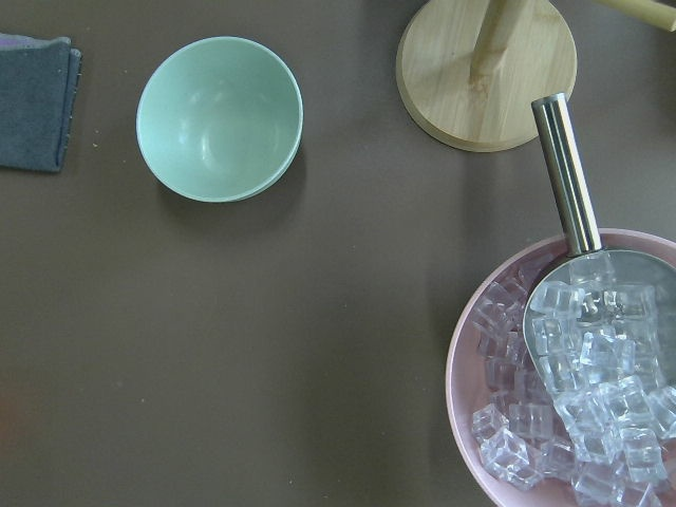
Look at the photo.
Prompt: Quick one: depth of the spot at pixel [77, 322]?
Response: The camera is 43.5 cm from the spot at pixel [77, 322].

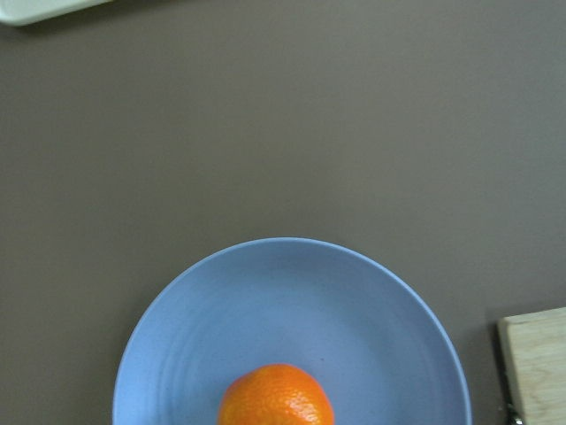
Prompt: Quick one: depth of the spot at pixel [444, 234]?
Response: The camera is 25.9 cm from the spot at pixel [444, 234].

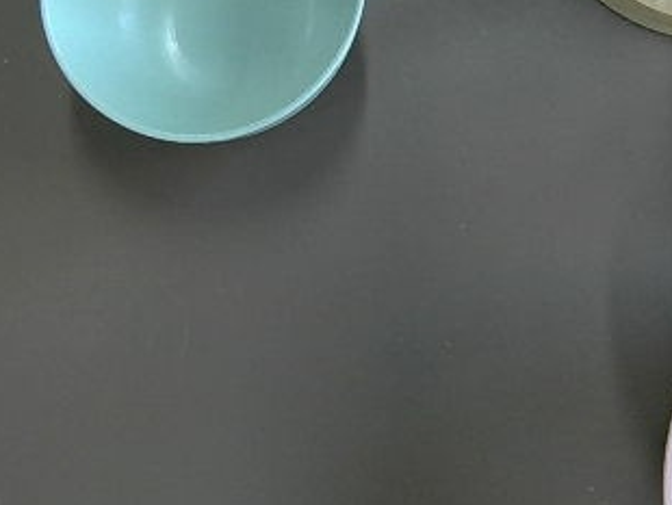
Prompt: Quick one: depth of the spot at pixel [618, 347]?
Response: The camera is 42.1 cm from the spot at pixel [618, 347].

